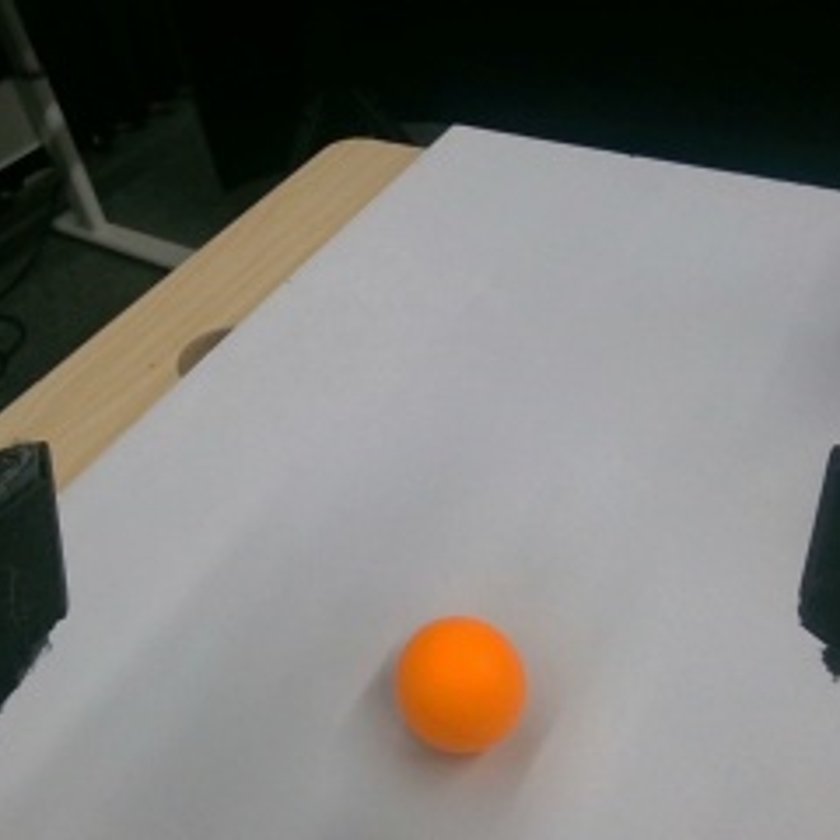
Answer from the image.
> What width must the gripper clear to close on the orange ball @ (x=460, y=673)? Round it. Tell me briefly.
From the image, the width of the orange ball @ (x=460, y=673) is estimated at 0.04 m.
